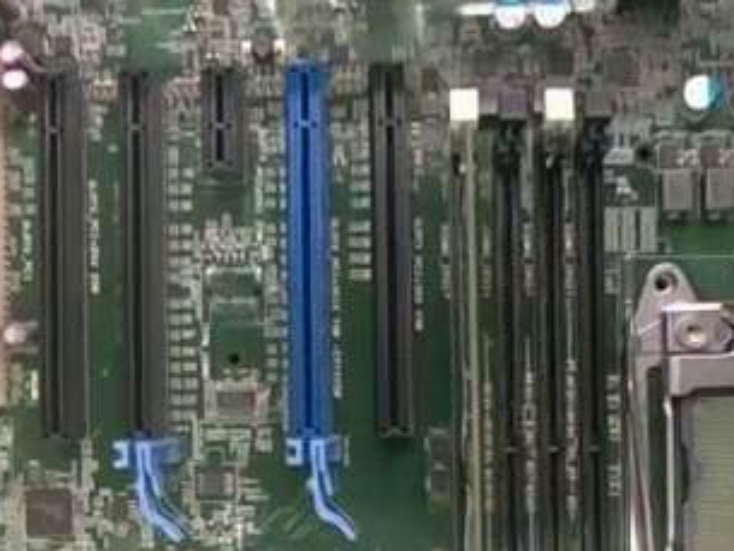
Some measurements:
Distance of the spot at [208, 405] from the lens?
237 millimetres or so.
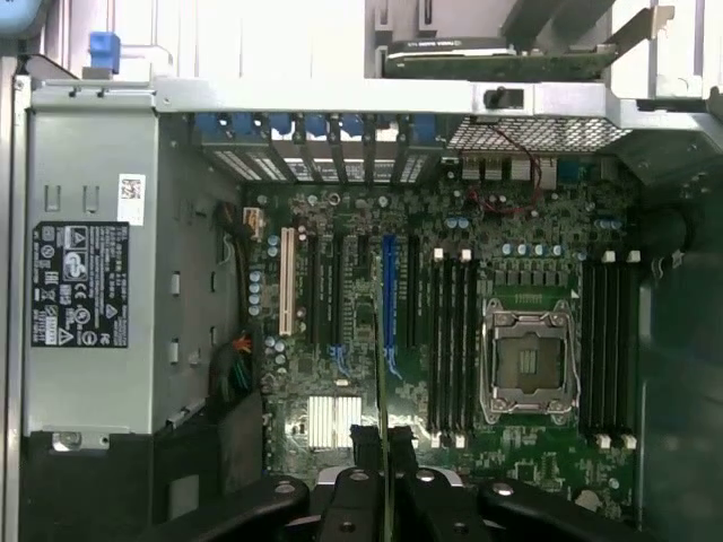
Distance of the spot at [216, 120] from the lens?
251 millimetres or so.
